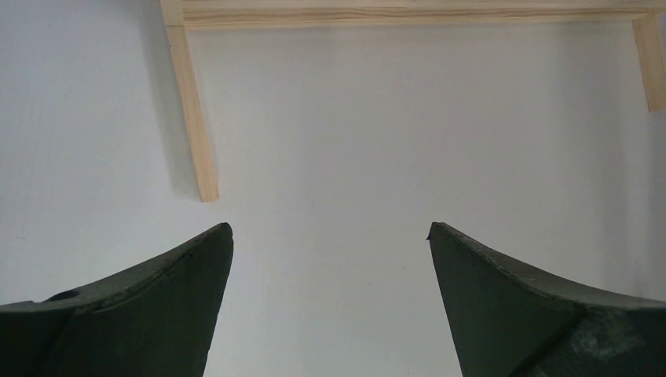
What's the range from the camera to pixel (217, 353)? [cm]
25.4
Can you tell me which is farther away, pixel (68, 295) or pixel (555, 193)?
pixel (555, 193)
Find the distance between pixel (236, 242) and pixel (369, 337). [cm]
14.5
Does pixel (146, 70) fall at a range of less than 50 centimeters from the camera? Write 1 for yes and 0 for no.
1
Of pixel (78, 93) and pixel (369, 337), which sits deeper in the scene?
pixel (369, 337)
For this image, determine the depth of pixel (236, 242). [cm]
26.3
